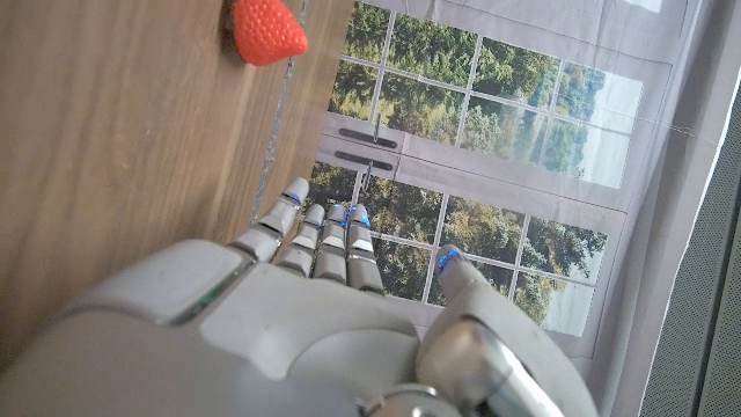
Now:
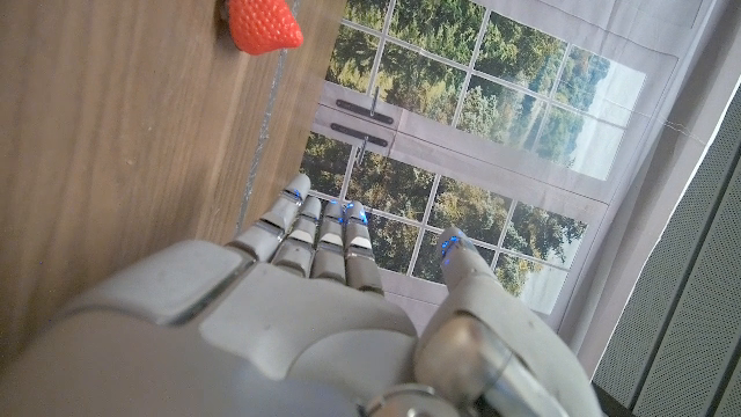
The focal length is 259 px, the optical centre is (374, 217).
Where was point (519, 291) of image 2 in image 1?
[544, 312]
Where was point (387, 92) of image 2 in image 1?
[389, 118]
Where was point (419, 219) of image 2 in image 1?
[430, 241]
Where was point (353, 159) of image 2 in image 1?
[359, 185]
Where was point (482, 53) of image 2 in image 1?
[478, 75]
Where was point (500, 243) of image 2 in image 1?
[518, 262]
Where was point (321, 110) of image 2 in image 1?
[325, 140]
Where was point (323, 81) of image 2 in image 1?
[326, 112]
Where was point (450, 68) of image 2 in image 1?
[449, 91]
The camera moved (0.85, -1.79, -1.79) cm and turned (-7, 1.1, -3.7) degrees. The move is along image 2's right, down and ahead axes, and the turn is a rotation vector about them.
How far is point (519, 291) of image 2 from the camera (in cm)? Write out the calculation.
Same point in image 1: (544, 312)
Lens distortion: small, but non-square pixels can throw off triangulation
Depth ≈ 64.8 cm
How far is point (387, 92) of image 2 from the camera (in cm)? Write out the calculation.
Same point in image 1: (389, 118)
Lens distortion: small, but non-square pixels can throw off triangulation
Depth ≈ 54.9 cm
